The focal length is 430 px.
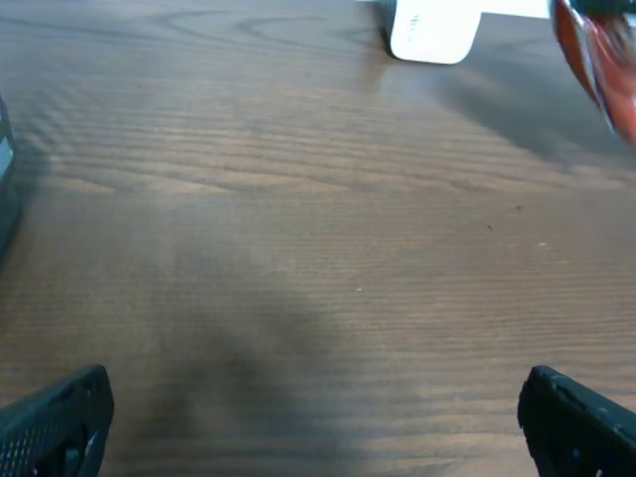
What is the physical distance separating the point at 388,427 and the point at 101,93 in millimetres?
321

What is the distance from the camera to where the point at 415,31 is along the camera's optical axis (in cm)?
42.6

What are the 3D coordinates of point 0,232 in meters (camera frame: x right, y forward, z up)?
(-0.168, 0.224, 0.003)

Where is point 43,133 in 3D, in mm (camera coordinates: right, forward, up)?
(-195, 300, 75)

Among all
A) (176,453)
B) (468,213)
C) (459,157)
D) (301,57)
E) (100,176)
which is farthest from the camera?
(301,57)

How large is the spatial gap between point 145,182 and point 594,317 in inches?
11.80

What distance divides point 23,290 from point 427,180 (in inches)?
10.60

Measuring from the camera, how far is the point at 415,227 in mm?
294

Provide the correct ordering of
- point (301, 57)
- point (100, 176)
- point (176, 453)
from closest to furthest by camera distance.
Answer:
point (176, 453) → point (100, 176) → point (301, 57)

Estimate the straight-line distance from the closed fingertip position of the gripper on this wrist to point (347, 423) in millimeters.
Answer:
122

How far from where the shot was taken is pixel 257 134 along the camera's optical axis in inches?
13.17

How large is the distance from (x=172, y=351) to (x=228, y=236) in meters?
0.080

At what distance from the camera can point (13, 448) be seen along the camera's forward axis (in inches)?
2.72

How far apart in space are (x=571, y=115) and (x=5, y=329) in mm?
486

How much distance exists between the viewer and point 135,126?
31.9cm

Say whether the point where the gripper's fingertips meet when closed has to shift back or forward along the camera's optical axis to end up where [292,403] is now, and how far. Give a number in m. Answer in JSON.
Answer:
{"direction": "forward", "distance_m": 0.111}

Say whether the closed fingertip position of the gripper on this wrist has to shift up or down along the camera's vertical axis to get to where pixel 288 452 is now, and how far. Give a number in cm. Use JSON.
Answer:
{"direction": "down", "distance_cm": 6.2}

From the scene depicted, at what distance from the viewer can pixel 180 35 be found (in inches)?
16.42

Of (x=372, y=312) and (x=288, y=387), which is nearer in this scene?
(x=288, y=387)

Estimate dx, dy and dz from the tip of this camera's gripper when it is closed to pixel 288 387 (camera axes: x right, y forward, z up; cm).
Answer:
(-1.3, 11.6, -3.9)

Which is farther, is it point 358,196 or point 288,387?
point 358,196

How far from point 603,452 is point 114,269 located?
0.766ft

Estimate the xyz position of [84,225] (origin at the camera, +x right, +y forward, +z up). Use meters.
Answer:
(-0.140, 0.254, 0.008)

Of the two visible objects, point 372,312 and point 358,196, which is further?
point 358,196

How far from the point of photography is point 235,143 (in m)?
0.323

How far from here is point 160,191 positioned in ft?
0.924

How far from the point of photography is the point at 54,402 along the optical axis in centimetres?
8.0
